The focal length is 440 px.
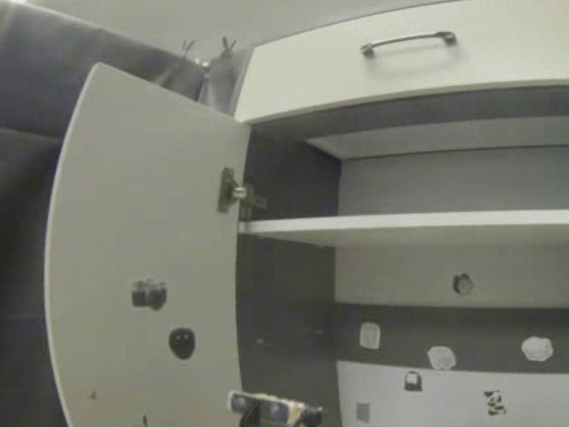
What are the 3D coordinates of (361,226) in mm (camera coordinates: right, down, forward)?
(84, 16, 460)

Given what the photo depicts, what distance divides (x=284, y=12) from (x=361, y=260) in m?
1.694

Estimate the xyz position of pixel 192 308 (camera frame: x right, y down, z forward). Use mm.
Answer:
(-113, 113, 481)

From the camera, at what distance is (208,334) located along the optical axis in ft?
1.615

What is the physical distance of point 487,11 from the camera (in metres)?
0.404

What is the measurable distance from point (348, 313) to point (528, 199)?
0.384 meters

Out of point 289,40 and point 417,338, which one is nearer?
point 289,40

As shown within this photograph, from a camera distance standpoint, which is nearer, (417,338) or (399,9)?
(399,9)

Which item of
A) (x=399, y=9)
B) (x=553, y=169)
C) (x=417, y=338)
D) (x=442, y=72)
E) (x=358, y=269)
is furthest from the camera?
(x=358, y=269)

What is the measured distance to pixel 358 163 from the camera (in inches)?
30.67

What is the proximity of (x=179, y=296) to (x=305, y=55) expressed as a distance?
14.20 inches

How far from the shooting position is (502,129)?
517 mm

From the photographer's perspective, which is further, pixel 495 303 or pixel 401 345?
pixel 401 345

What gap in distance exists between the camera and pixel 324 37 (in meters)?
0.532

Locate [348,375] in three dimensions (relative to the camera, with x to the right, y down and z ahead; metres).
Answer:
(0.095, 0.326, 0.716)

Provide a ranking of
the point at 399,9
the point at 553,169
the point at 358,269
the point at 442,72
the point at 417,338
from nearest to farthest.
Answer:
the point at 442,72
the point at 399,9
the point at 553,169
the point at 417,338
the point at 358,269

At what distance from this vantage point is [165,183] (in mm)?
465

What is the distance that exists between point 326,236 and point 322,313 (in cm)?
20.6

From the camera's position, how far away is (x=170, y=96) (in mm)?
472

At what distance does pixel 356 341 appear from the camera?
2.349 ft

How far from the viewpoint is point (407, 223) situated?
1.401ft

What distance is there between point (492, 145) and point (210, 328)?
507mm

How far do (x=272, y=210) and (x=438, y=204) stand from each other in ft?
0.901
